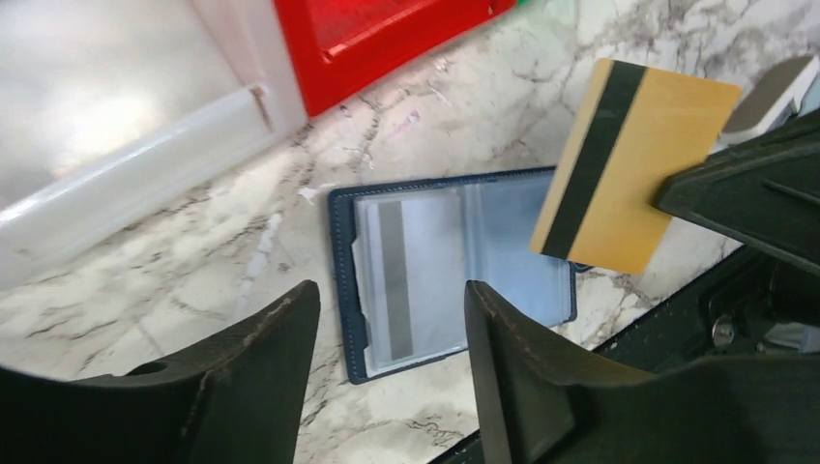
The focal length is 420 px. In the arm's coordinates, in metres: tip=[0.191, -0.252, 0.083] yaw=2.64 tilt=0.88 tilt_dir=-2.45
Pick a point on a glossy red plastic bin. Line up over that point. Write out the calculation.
Glossy red plastic bin: at (387, 40)
Going straight down, the gripper lands at: (343, 265)
Gap right in the image ≈ 0.008 m
Gap up in the image ≈ 0.098 m
Image right, in the arm's axes = (cos(yaw), sin(yaw)) = (cos(2.64), sin(2.64)) = (-0.877, 0.481)
Image up, in the arm's axes = (-sin(yaw), cos(yaw)) = (-0.481, -0.877)
Move = gap right × image right + gap up × image up = 0.008 × (-0.877, 0.481) + 0.098 × (-0.481, -0.877) = (-0.054, -0.082) m
Goal = tip + move = (0.191, -0.252) + (-0.054, -0.082) = (0.137, -0.334) m
Distance to move = √((-0.054)² + (-0.082)²) = 0.098 m
Lined up already (within 0.02 m)? 0.098 ≥ 0.02, so no
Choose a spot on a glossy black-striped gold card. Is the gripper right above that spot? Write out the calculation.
Glossy black-striped gold card: at (633, 164)
Going straight down, the gripper lands at: (343, 265)
Gap right in the image ≈ 0.094 m
Gap up in the image ≈ 0.047 m
Image right, in the arm's axes = (cos(yaw), sin(yaw)) = (cos(2.64), sin(2.64)) = (-0.877, 0.481)
Image up, in the arm's axes = (-sin(yaw), cos(yaw)) = (-0.481, -0.877)
Move = gap right × image right + gap up × image up = 0.094 × (-0.877, 0.481) + 0.047 × (-0.481, -0.877) = (-0.105, 0.004) m
Goal = tip + move = (0.191, -0.252) + (-0.105, 0.004) = (0.086, -0.248) m
Distance to move = √((-0.105)² + 0.004²) = 0.105 m
Lined up (within 0.02 m)? 0.105 ≥ 0.02, so no
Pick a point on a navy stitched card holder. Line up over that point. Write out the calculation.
Navy stitched card holder: at (435, 262)
Going straight down, the gripper lands at: (343, 265)
Gap right in the image ≈ 0.053 m
Gap up in the image ≈ -0.002 m
Image right, in the arm's axes = (cos(yaw), sin(yaw)) = (cos(2.64), sin(2.64)) = (-0.877, 0.481)
Image up, in the arm's axes = (-sin(yaw), cos(yaw)) = (-0.481, -0.877)
Move = gap right × image right + gap up × image up = 0.053 × (-0.877, 0.481) + (-0.002) × (-0.481, -0.877) = (-0.046, 0.027) m
Goal = tip + move = (0.191, -0.252) + (-0.046, 0.027) = (0.145, -0.225) m
Distance to move = √((-0.046)² + 0.027²) = 0.053 m
Lined up already (within 0.02 m)? 0.053 ≥ 0.02, so no
